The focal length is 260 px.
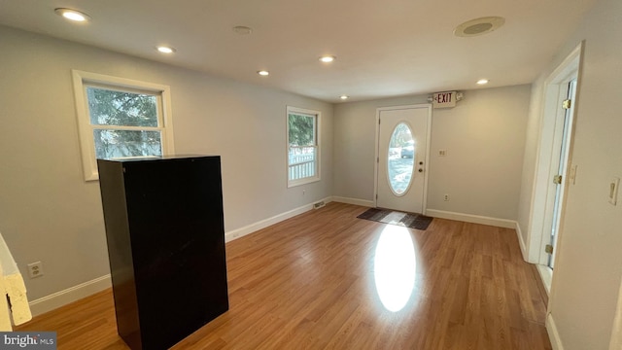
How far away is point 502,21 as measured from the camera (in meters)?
1.85

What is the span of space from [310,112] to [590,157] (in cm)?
423

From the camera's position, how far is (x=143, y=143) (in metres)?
2.83

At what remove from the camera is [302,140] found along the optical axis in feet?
17.2

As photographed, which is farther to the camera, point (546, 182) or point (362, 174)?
point (362, 174)

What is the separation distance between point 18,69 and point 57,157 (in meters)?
0.72

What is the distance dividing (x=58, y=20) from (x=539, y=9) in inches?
131

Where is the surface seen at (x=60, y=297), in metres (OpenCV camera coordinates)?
(-2.26, 1.11, 2.31)

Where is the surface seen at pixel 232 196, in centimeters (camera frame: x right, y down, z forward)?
(-115, 32, 377)

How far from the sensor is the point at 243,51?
2455 mm

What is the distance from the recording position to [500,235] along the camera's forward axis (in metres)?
3.92

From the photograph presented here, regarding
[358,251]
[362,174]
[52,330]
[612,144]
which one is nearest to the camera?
[612,144]

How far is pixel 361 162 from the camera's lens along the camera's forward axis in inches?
224

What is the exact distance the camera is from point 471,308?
225cm

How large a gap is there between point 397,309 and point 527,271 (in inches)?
69.6

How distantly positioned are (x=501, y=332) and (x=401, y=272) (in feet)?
3.30

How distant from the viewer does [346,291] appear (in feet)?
8.32

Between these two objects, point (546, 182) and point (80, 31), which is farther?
point (546, 182)

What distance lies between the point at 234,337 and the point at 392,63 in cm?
302

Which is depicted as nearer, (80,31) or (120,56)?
(80,31)

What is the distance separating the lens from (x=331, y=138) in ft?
19.6

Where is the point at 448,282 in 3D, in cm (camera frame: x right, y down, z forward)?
(143, 112, 267)

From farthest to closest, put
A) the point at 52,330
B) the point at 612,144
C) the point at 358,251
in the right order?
1. the point at 358,251
2. the point at 52,330
3. the point at 612,144
